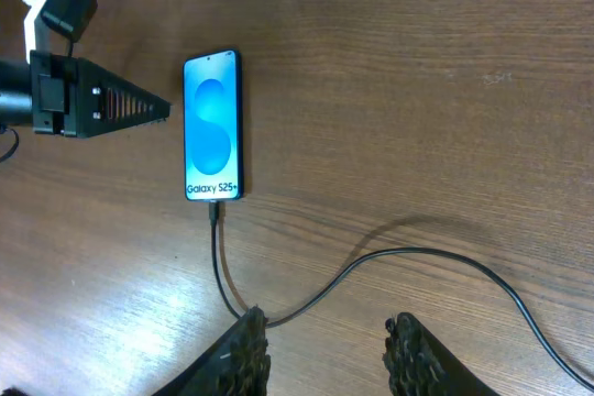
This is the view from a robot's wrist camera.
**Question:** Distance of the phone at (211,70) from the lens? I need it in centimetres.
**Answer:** Estimated at 38.4 cm.

